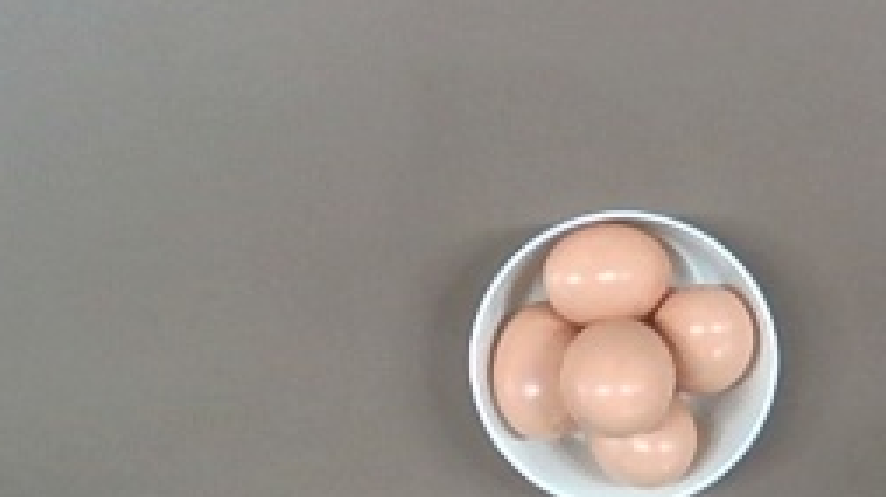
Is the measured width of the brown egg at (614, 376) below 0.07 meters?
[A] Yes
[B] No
[A]
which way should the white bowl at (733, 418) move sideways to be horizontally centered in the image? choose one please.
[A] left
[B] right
[A]
